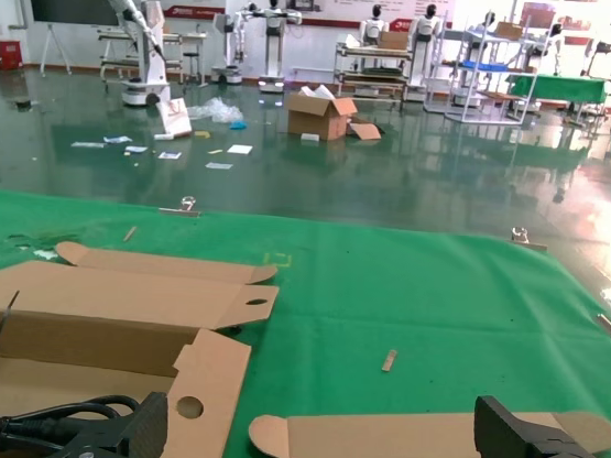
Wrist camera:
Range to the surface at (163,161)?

~10.8 feet

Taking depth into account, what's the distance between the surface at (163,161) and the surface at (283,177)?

~3.1 feet

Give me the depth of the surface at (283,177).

~10.4 feet

